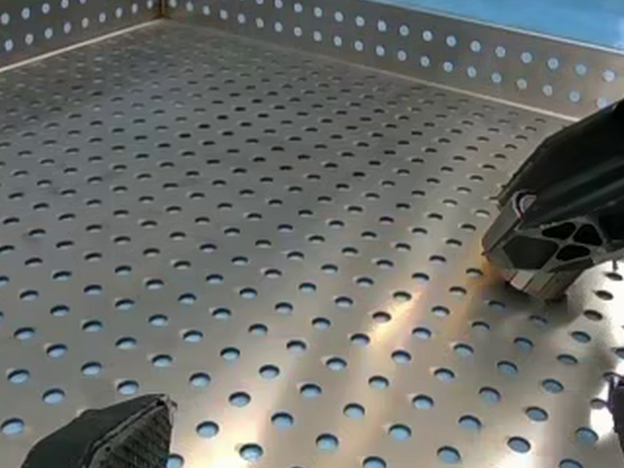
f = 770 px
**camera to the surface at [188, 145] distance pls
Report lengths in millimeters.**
361 mm

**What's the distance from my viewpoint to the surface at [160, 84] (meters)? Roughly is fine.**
0.43 m

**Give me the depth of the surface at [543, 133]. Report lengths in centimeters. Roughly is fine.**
40 cm

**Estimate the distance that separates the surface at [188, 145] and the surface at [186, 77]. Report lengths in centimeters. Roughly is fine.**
9 cm

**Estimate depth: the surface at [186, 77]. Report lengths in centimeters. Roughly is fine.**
44 cm

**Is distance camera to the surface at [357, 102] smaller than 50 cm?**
Yes

